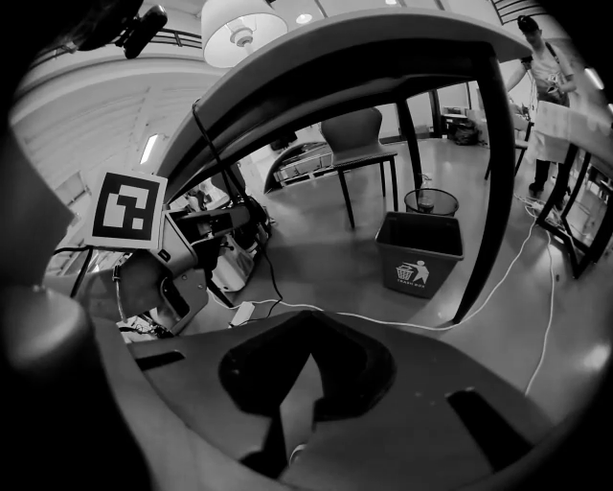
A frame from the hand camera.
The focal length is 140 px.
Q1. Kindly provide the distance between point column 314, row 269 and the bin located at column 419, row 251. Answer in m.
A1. 0.577

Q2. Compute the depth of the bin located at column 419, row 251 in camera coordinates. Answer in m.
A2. 0.344

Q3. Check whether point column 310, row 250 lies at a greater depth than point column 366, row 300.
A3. yes

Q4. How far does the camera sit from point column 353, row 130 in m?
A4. 0.847

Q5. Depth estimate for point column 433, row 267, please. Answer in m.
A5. 0.353

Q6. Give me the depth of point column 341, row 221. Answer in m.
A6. 1.088

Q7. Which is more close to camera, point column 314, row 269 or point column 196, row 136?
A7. point column 196, row 136

